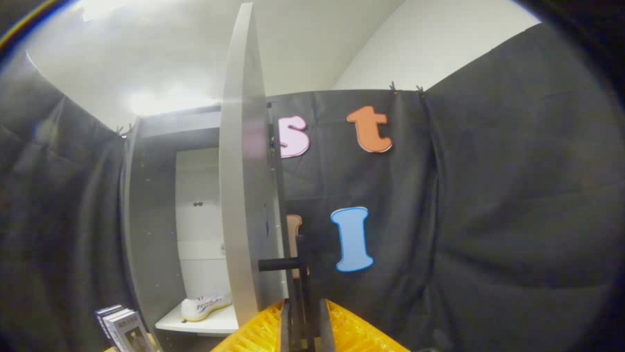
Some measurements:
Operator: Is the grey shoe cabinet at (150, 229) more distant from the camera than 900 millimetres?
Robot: No
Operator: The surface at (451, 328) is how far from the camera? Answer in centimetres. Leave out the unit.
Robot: 68.0
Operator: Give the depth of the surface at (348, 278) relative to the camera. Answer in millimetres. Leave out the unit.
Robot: 915
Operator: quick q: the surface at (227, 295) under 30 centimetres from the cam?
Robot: No
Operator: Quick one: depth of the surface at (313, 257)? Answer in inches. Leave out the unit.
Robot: 37.1
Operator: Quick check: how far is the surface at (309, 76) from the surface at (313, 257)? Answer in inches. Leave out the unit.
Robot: 93.2
